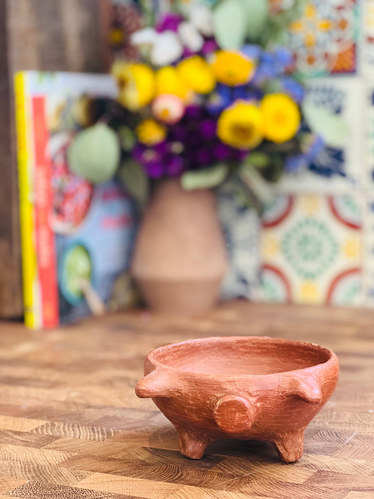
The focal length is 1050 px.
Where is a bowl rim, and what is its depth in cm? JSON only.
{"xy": [235, 376], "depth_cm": 64.6}
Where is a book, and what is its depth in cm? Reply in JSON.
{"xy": [66, 203], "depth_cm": 106.4}
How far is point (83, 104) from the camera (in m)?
1.08
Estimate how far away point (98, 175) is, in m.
1.06
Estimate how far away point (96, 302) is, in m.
1.11
